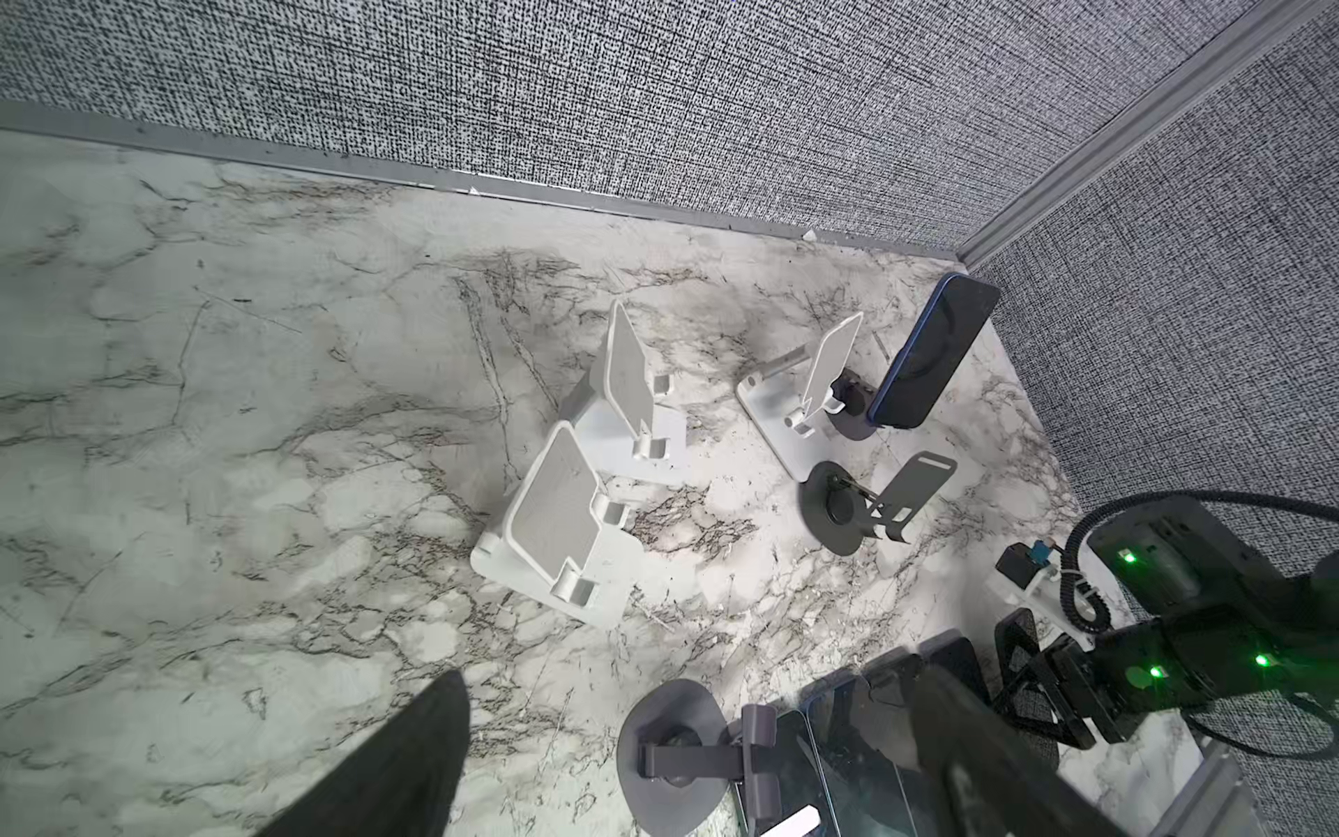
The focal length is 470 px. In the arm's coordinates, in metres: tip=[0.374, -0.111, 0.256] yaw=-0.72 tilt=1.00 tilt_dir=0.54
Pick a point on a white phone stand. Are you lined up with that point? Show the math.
White phone stand: at (555, 547)
Going straight down, the gripper lands at: (516, 686)
Offset right in the picture: about 0.000 m
Offset up in the picture: about 0.064 m
Picture right, in the arm's axes = (cos(yaw), sin(yaw)) = (cos(-0.72), sin(-0.72)) = (0.752, -0.659)
Picture up, in the arm's axes = (-sin(yaw), cos(yaw)) = (0.659, 0.752)
Move = offset right * picture right + offset up * picture up = 0.000 * (0.752, -0.659) + 0.064 * (0.659, 0.752) = (0.042, 0.048) m
Target = tip + move = (0.374, -0.111) + (0.042, 0.048) = (0.416, -0.063) m
Length of the move = sqrt(0.042^2 + 0.048^2) = 0.064 m
Lined up (within 0.02 m)? 0.064 >= 0.02, so no
